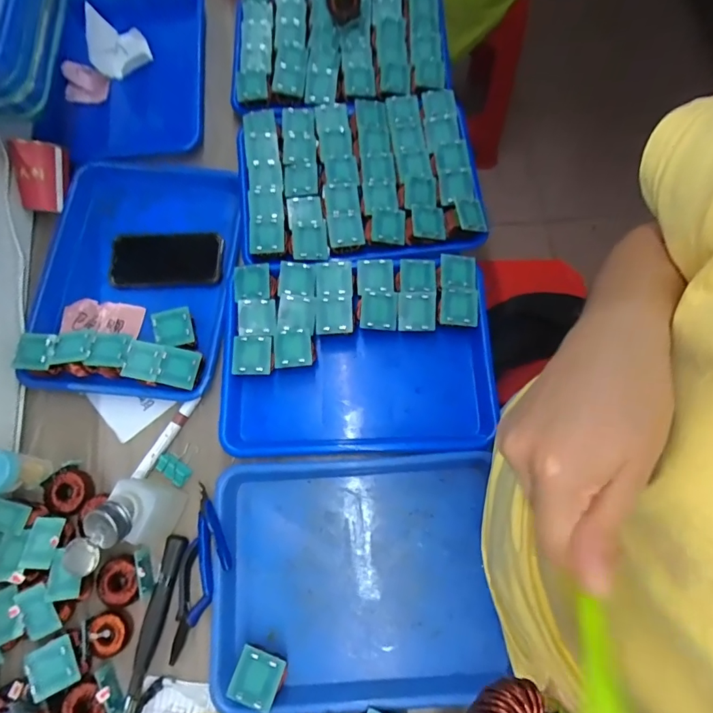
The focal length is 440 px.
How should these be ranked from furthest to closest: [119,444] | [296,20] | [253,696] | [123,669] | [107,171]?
[296,20] → [107,171] → [119,444] → [123,669] → [253,696]

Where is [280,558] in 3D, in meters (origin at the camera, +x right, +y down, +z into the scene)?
(-0.088, 0.234, 0.512)

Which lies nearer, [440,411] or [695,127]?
[695,127]

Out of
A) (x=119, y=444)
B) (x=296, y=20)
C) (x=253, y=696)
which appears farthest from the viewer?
(x=296, y=20)

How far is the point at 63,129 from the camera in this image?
695 mm

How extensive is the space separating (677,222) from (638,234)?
0.223ft

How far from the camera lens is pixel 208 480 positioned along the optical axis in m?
0.54

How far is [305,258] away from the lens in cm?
57.3

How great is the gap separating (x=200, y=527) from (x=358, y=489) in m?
0.18

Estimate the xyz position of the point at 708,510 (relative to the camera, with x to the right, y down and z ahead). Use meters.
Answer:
(0.143, 0.063, 0.180)

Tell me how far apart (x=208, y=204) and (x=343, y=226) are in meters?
0.23

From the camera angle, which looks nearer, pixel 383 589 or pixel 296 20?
pixel 383 589

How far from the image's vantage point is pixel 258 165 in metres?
0.63

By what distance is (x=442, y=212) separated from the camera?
0.60m

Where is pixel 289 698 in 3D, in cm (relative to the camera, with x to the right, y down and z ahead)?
(-6.9, 35.2, 45.5)

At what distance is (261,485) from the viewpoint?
0.53 metres

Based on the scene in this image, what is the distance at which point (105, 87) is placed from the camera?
2.450 feet

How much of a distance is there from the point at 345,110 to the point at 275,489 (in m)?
0.55

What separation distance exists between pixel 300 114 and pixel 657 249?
1.794ft

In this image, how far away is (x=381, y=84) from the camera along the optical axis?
68.2cm

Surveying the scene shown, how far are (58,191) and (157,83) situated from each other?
10.34 inches

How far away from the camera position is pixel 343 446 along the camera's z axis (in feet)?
1.73

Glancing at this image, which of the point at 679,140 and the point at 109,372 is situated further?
the point at 109,372
